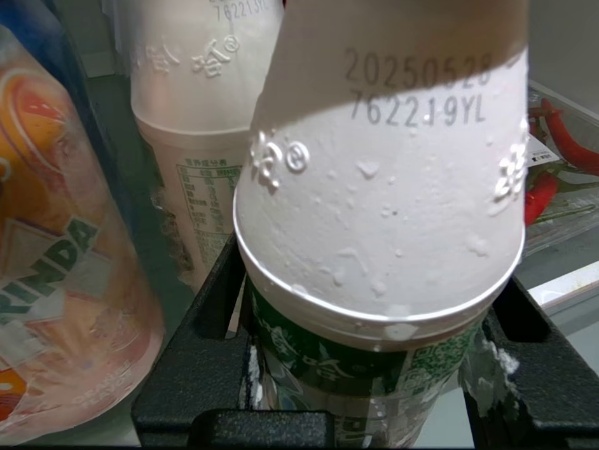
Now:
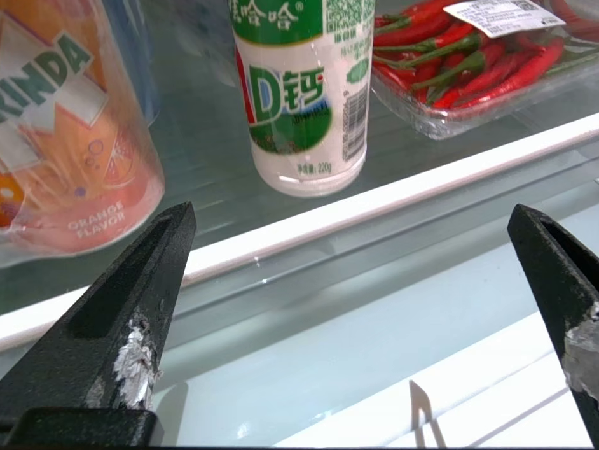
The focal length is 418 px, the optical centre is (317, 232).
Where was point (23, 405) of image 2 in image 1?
on the gripper
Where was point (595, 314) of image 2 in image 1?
on the gripper
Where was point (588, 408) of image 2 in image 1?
on the gripper
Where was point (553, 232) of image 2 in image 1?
on the gripper
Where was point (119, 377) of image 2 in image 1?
on the gripper
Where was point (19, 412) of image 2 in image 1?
on the gripper
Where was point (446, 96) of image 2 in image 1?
hidden
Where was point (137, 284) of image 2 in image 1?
on the gripper
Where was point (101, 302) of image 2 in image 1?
on the gripper
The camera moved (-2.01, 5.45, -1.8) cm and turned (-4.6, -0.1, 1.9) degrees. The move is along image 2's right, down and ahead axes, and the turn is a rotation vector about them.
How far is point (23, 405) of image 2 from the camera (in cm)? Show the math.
Same point in image 1: it moves with the camera, so can't triangulate
Estimated depth ≈ 6.1 cm
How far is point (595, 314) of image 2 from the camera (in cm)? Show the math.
Same point in image 1: it moves with the camera, so can't triangulate
Estimated depth ≈ 7.8 cm
